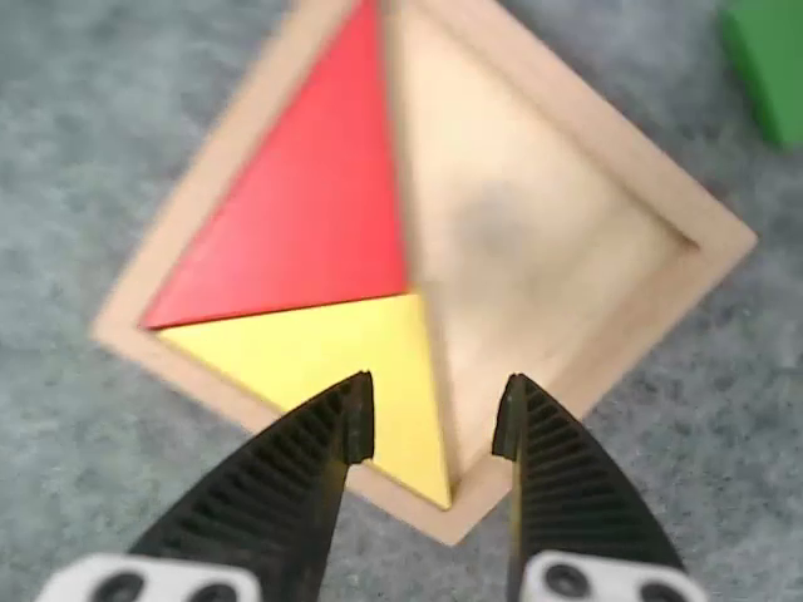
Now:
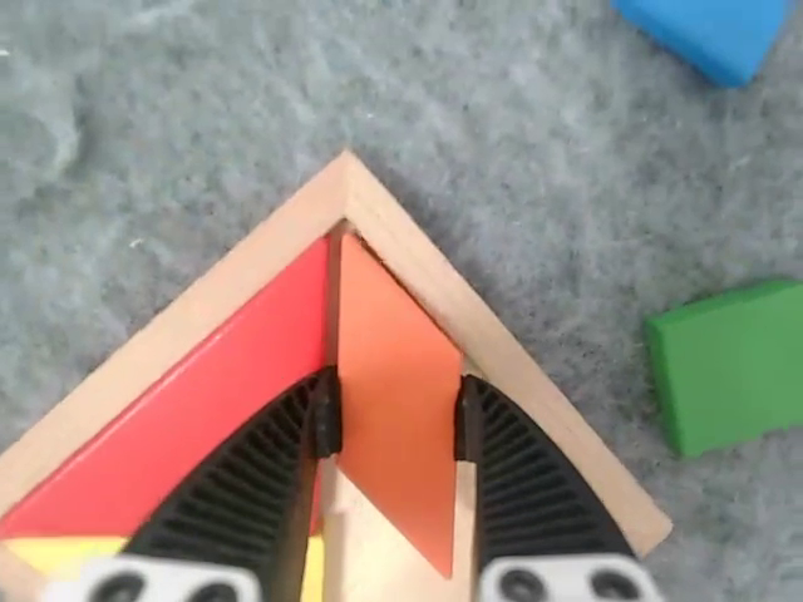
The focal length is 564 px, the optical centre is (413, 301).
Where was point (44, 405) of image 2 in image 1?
[153, 215]
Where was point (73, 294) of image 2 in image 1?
[149, 107]
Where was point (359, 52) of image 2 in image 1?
out of view
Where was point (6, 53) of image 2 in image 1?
out of view
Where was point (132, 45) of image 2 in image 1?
out of view
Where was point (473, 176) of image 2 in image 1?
out of view
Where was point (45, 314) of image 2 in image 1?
[132, 131]
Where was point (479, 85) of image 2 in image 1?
out of view
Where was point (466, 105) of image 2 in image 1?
out of view
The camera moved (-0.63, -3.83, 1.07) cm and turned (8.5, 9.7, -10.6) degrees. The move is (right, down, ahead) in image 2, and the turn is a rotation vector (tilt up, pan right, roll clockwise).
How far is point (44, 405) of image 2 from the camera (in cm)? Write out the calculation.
Same point in image 1: (153, 215)
Lens distortion: small
Without the rotation = (153, 215) rotated by (-8.5, -9.7, 10.6) degrees = (48, 236)
Parallax in y = 236 - 405 = -169 px
Pixels from centre = 236 - 301 = -65 px
Depth = (focal length × move down - pixels from centre × move ahead) / parallax = (564 × (-3.83) - (-65) × 1.07) / (-169) = (-2160.12 - (-69.55)) / (-169) = -2090.57 / (-169) = 12.4 cm
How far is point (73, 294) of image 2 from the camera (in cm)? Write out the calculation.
Same point in image 1: (149, 107)
Lens distortion: small
Without the rotation = (149, 107) rotated by (-8.5, -9.7, 10.6) degrees = (74, 128)
Parallax in y = 128 - 294 = -166 px
Pixels from centre = 128 - 301 = -173 px
Depth = (focal length × move down - pixels from centre × move ahead) / parallax = (564 × (-3.83) - (-173) × 1.07) / (-166) = (-2160.12 - (-185.11)) / (-166) = -1975.01 / (-166) = 11.9 cm
